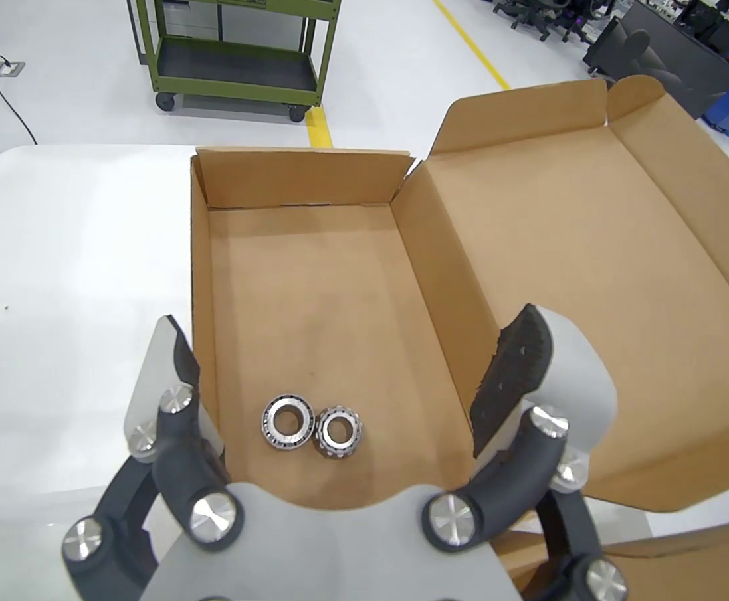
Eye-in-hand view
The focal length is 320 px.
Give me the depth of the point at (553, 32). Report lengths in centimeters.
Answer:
Around 293.0 cm.
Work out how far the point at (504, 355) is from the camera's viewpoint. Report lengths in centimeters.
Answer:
Around 10.1 cm.
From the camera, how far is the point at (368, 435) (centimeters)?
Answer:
Around 24.5 cm.
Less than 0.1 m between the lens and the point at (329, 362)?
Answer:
Nope.
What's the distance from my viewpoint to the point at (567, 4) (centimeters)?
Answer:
Around 266.0 cm.
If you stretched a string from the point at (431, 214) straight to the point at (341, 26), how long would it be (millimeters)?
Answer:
Around 2255 mm.
